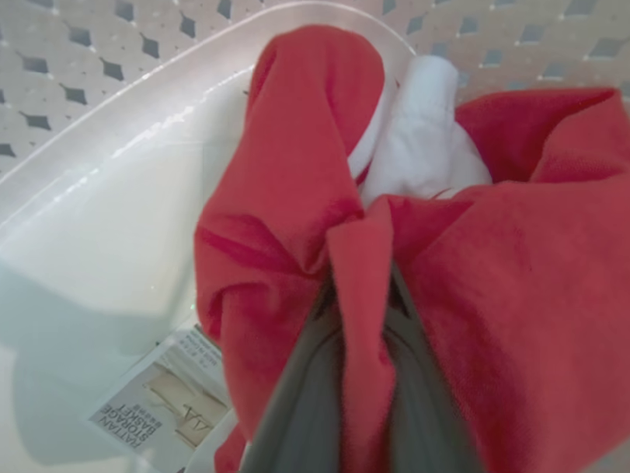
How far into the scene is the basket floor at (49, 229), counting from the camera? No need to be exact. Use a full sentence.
In this image, the depth of the basket floor at (49, 229) is roughly 0.12 m.
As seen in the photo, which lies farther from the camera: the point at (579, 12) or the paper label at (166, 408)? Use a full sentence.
Seen from the camera, of the point at (579, 12) and the paper label at (166, 408) the further one is the paper label at (166, 408).
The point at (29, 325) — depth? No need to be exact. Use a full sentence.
The picture puts the point at (29, 325) at a depth of 0.13 m.
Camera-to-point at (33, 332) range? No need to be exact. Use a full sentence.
In camera coordinates, the point at (33, 332) has a depth of 0.13 m.
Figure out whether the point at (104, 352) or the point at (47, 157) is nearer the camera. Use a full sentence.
Looking at the point at (47, 157) and the point at (104, 352), what sits nearer the lens is the point at (47, 157).
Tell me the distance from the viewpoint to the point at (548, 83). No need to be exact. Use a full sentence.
From the viewpoint of this photo, the point at (548, 83) is 0.11 m away.
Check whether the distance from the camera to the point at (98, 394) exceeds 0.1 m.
Yes.
